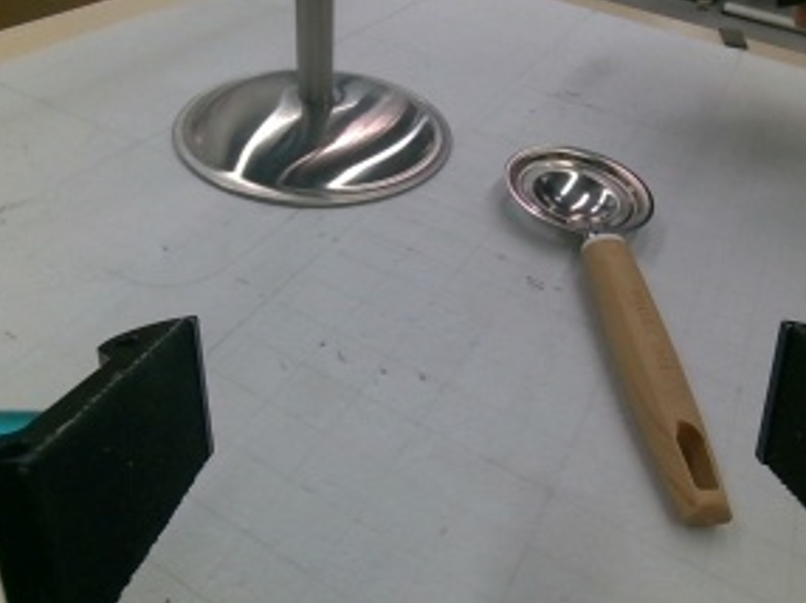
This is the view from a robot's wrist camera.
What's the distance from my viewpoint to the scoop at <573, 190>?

around 30.9 centimetres

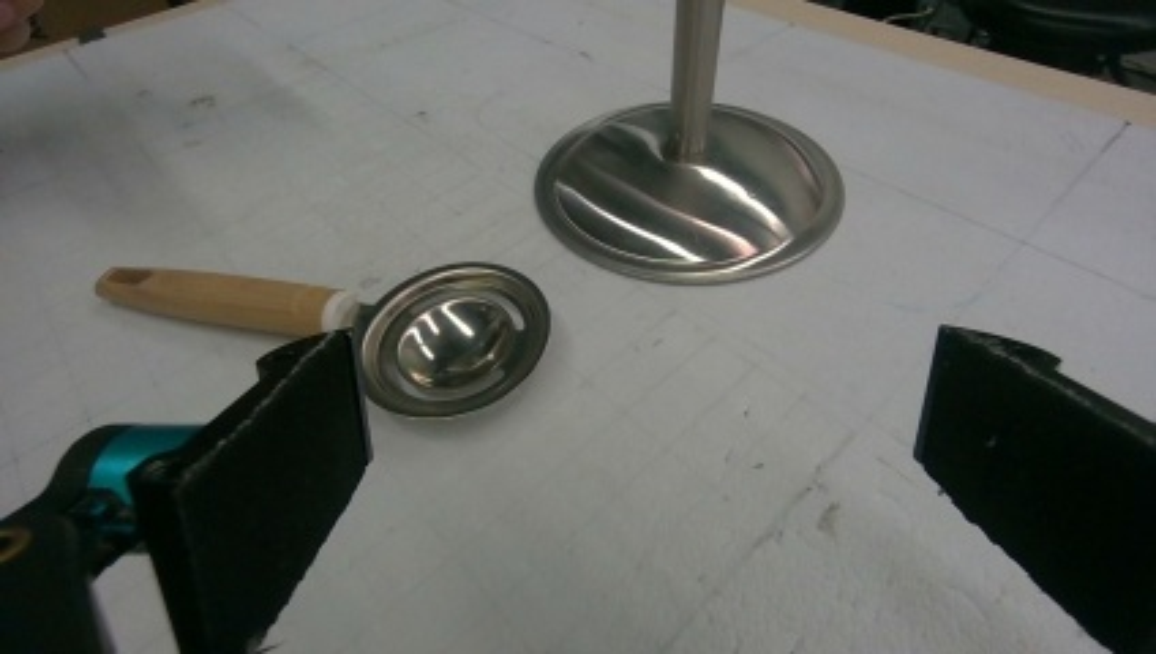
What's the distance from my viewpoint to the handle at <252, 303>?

around 23.0 centimetres

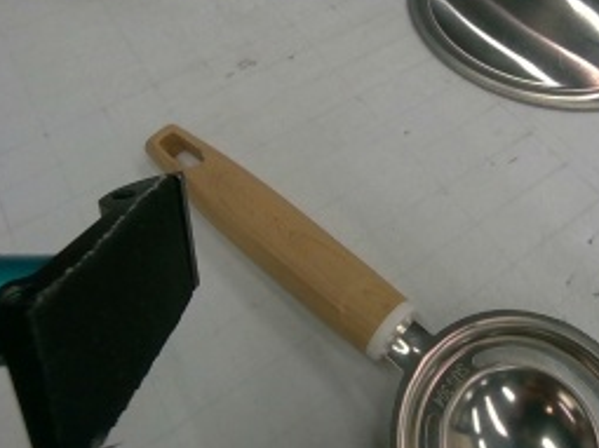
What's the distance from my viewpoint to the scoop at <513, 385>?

around 14.9 centimetres

